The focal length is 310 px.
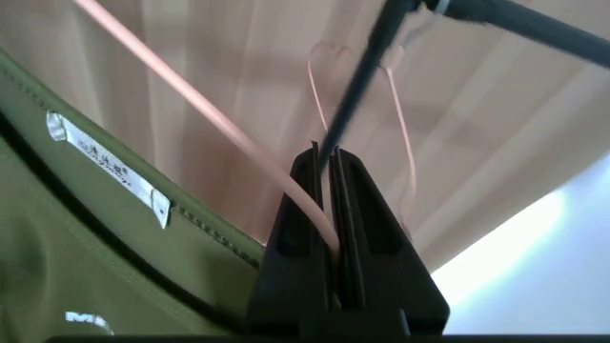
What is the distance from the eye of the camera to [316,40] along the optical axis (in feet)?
1.708
